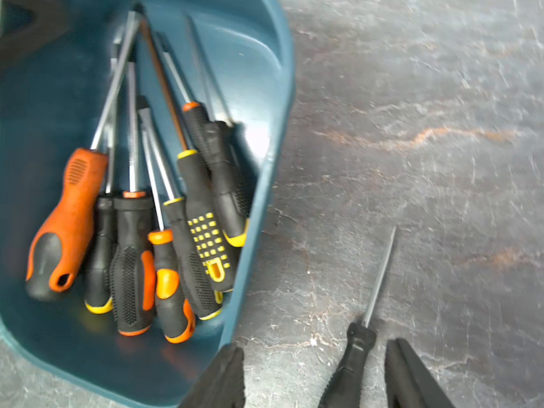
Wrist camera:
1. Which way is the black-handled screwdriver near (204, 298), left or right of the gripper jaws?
left
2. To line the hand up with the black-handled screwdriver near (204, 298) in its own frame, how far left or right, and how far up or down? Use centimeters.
left: 7.4 cm; down: 6.4 cm
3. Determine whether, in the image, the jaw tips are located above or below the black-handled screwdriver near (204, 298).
below
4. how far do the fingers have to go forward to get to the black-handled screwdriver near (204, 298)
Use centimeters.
9.2 cm
